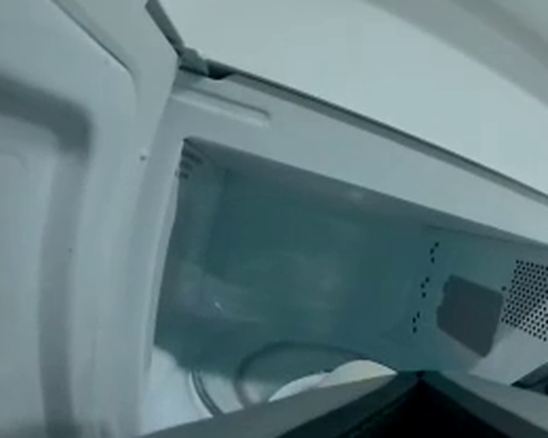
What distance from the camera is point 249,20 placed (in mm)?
470

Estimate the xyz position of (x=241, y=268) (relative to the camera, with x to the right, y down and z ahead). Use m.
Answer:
(-0.041, 0.061, 0.419)

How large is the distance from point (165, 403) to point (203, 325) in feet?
0.511

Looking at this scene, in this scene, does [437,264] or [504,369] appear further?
[437,264]

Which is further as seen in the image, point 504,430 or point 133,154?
point 133,154

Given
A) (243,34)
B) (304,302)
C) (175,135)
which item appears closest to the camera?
(175,135)

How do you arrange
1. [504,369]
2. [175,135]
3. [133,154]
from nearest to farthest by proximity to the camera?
[133,154]
[175,135]
[504,369]

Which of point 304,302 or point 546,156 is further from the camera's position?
point 546,156

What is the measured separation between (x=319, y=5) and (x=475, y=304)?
50.6 centimetres

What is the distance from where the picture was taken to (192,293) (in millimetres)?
392

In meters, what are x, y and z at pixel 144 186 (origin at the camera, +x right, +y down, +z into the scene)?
(-0.054, -0.013, 0.140)

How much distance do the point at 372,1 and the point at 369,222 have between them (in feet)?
1.264

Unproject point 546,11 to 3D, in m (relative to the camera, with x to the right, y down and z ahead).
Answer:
(0.490, -0.439, 0.399)

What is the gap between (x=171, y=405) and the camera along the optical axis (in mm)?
223

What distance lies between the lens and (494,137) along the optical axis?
0.498 metres

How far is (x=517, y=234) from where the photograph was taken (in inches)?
6.18

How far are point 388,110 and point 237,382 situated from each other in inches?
17.39

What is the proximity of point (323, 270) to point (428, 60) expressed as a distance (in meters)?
0.410

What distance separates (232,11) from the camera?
1.536 ft

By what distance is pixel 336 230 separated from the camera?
0.425 metres

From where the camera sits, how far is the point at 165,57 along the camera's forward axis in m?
0.113

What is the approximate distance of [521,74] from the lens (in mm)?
488

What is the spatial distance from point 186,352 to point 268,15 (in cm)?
46.6
